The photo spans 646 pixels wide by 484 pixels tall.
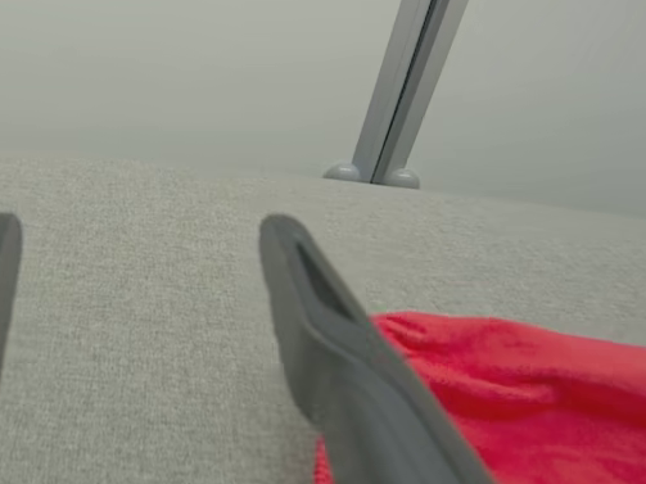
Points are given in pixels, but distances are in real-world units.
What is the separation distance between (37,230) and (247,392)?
0.137 meters

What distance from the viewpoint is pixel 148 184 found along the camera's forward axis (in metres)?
0.370

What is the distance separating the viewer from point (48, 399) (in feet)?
0.695

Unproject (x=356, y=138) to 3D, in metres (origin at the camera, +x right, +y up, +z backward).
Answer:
(0.036, 0.117, -0.730)

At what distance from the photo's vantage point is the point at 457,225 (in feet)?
1.339

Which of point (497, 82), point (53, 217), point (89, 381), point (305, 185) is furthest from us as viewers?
point (497, 82)

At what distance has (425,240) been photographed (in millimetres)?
380

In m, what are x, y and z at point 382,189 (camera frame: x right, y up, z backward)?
(0.037, 0.035, -0.441)

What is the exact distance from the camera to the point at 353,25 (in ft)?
2.142

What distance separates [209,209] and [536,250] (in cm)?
18.8

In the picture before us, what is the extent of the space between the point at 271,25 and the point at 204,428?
0.505 metres

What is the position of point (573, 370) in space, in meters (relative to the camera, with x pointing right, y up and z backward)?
(0.084, -0.044, -0.250)

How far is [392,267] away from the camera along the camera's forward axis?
1.112 feet

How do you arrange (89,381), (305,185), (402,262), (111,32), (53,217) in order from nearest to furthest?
(89,381) → (53,217) → (402,262) → (305,185) → (111,32)

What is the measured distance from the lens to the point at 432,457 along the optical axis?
0.071 meters

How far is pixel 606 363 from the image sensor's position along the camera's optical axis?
25.8 cm

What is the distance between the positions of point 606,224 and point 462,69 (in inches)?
11.47

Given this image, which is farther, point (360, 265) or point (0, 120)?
point (0, 120)

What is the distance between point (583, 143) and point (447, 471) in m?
0.780

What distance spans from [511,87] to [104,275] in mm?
573

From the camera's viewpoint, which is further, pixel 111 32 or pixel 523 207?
pixel 111 32

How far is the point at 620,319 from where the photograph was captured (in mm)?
351

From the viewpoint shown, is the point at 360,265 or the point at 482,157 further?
the point at 482,157
